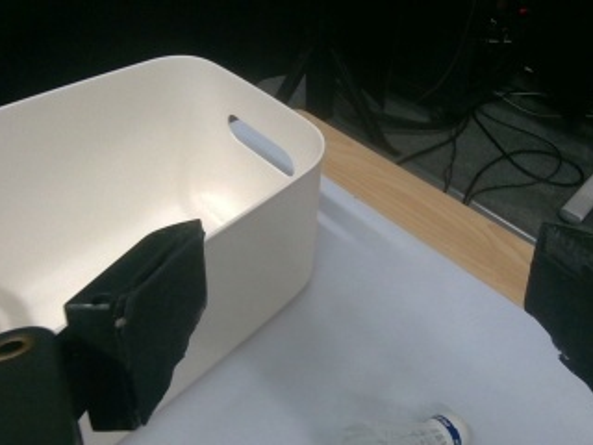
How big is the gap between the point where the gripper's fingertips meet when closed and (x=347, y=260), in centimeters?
26.7

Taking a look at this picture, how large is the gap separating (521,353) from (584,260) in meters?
0.29

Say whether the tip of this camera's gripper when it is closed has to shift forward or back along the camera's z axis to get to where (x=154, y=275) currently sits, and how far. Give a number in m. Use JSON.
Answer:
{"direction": "back", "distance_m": 0.039}

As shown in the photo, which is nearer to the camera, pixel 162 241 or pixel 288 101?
pixel 162 241

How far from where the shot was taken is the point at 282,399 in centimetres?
29.1

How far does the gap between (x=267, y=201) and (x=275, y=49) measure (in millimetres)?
1392

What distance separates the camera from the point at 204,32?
127.0 cm

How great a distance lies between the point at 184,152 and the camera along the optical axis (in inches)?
15.24

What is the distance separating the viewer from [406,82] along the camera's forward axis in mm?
1490

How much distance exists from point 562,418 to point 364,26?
132.7 cm

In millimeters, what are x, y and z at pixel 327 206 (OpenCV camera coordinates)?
(33, -16, 423)

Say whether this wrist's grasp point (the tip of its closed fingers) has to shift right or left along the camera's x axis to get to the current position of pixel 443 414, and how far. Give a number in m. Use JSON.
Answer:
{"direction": "right", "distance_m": 0.081}

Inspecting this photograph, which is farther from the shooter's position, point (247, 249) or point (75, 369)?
point (247, 249)

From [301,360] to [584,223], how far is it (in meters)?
1.32

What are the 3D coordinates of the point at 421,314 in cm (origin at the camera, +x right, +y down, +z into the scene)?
(10.7, 7.8, 33.5)

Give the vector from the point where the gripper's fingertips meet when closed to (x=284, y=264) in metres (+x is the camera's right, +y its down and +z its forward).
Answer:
(-0.025, 0.023, 0.173)

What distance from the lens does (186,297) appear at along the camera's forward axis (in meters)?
0.08

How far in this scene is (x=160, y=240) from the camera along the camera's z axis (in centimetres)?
8.4

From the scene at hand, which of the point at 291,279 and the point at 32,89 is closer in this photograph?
the point at 291,279

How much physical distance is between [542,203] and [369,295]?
1.24 m

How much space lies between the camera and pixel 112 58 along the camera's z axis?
1142 millimetres

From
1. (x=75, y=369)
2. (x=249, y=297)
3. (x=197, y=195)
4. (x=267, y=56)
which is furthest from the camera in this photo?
(x=267, y=56)

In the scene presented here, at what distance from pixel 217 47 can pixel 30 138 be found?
1.15 m

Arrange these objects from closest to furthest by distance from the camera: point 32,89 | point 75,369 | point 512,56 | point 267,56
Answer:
point 75,369
point 32,89
point 267,56
point 512,56

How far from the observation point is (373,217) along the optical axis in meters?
0.41

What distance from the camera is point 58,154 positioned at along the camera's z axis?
31.6cm

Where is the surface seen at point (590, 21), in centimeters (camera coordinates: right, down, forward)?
(98.4, -67.5, 127.2)
